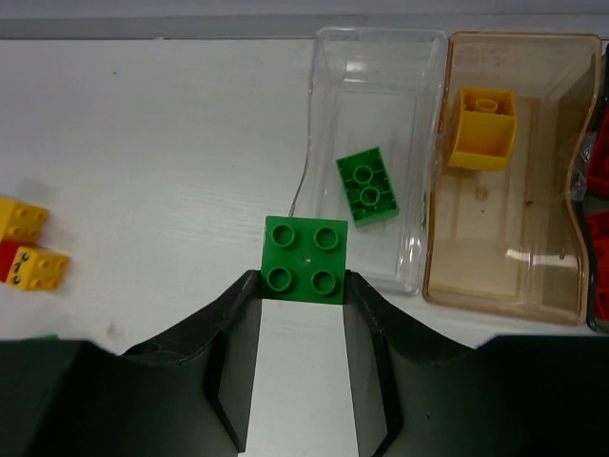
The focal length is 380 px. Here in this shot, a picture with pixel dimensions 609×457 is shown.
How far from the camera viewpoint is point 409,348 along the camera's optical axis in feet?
0.237

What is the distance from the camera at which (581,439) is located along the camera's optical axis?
0.092ft

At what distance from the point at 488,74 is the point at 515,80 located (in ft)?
0.060

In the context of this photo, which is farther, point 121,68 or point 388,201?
point 121,68

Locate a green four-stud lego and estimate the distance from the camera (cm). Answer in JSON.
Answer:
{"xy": [305, 259], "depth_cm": 13.9}

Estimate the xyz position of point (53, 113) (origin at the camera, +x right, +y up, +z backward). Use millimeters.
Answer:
(-229, 105, -343)

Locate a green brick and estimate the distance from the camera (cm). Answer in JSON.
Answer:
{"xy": [367, 186], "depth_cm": 25.8}

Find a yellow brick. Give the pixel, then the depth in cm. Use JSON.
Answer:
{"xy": [482, 129], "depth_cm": 22.5}

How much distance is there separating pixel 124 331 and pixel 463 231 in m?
0.270

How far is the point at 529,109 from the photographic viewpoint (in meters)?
0.264

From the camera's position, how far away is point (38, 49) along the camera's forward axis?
357mm

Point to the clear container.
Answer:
(328, 95)

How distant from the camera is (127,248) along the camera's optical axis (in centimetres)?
30.8

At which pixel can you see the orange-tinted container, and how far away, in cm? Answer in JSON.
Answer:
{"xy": [495, 248], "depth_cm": 25.6}

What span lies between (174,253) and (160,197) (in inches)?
1.93

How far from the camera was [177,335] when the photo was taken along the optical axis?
0.084m

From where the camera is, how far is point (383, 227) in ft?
0.892

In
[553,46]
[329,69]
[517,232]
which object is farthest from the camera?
[329,69]

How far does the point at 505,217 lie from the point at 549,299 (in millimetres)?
59

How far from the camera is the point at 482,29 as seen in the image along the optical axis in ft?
0.937

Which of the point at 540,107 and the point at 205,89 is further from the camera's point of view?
the point at 205,89

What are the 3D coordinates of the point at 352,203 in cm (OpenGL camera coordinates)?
(3.5, 1.6, -25.5)
